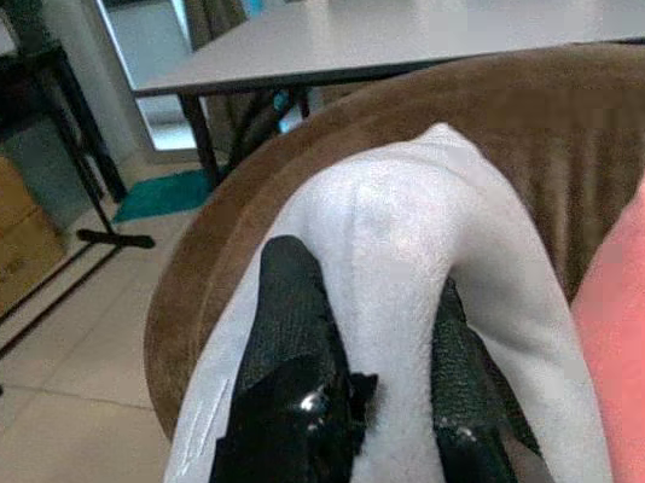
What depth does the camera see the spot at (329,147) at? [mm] Roughly 562 mm.
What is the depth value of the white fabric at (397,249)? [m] 0.067 m, roughly.
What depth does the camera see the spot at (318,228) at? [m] The camera is 0.076 m from the spot at (318,228).
